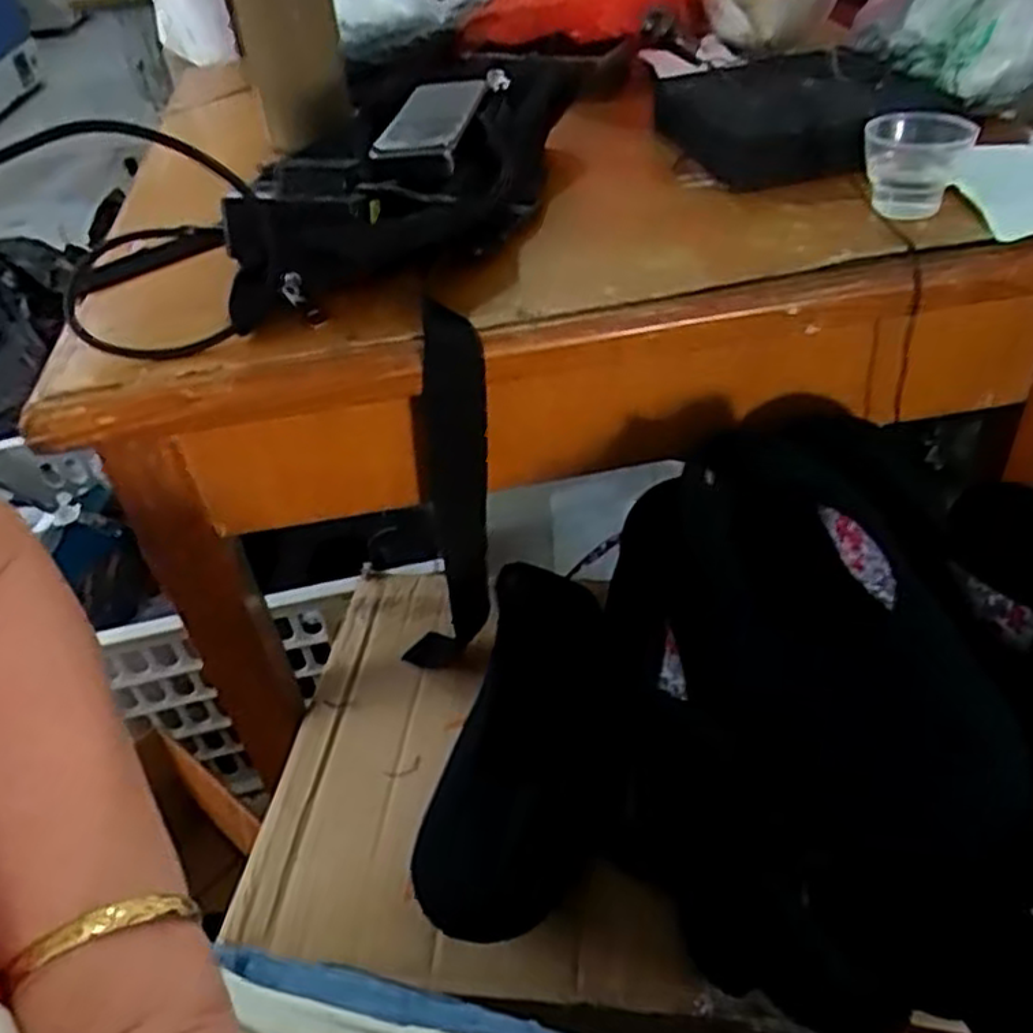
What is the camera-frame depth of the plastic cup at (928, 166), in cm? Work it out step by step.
Edge pixels: (863, 136), (978, 136)
Physical size across the view ~ 6.4 cm
Size in pixels = 978 - 863 = 115 px
Focal length ~ 880 px
Distance from the camera = focal length * physical size / size in pixels = 880 * 6.4 / 115 = 49.0 cm
